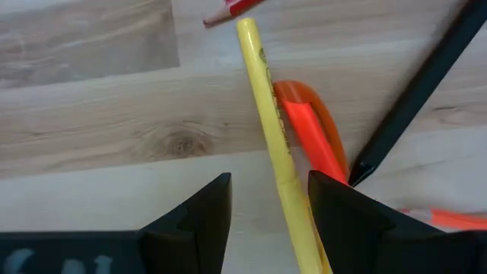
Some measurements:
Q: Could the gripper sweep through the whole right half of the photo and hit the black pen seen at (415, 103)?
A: Yes.
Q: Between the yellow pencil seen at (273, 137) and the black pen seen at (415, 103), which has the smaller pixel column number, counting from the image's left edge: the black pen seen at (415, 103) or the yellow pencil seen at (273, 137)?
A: The yellow pencil.
